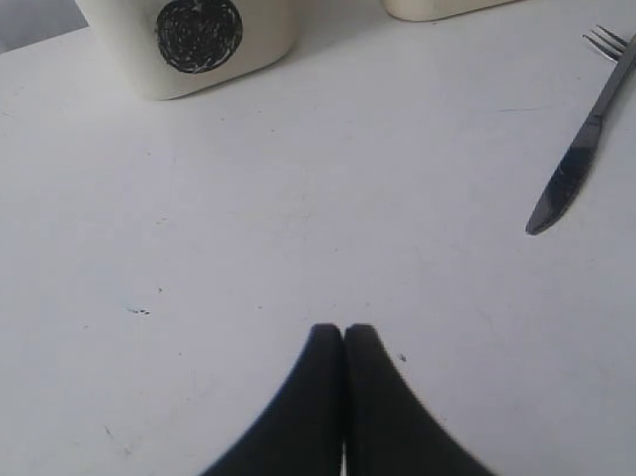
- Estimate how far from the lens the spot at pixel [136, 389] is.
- 28.9 cm.
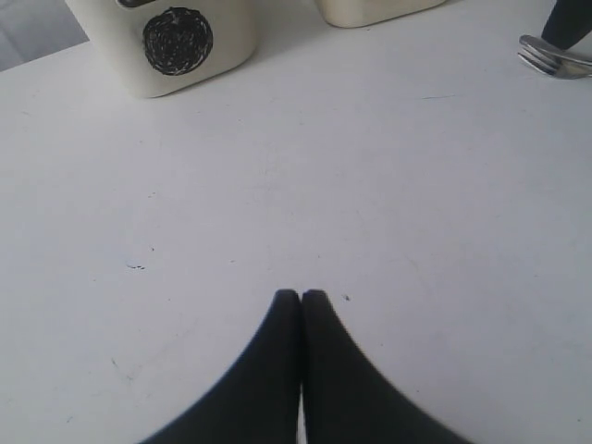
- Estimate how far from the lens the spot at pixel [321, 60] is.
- 46.7 cm.
